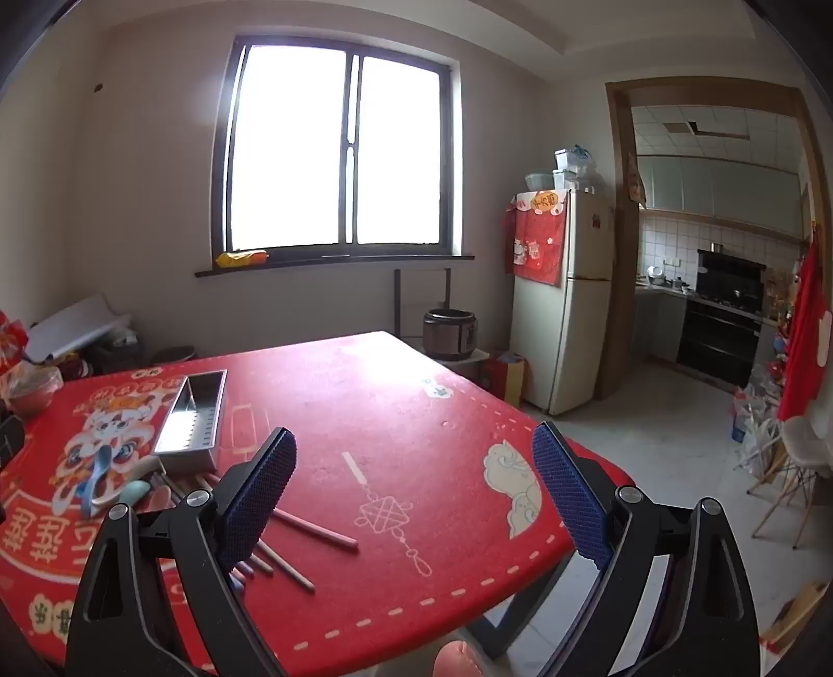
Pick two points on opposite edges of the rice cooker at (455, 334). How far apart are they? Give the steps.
Real size ≈ 26.3 cm
Endpoints: (422, 333), (475, 336)
Apparent size = √((475 - 422)² + (336 - 333)²) = 53 px
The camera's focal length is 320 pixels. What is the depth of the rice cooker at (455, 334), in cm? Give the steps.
Depth = focal length · real size / apparent size = 320 · 26.3 / 53 = 158.8 cm
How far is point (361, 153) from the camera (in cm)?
157.7
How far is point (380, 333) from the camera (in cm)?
96.4
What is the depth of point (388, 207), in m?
1.76
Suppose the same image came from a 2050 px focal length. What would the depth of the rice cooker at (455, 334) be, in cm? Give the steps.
Depth = focal length · real size / apparent size = 2050 · 26.3 / 53 = 1017.3 cm
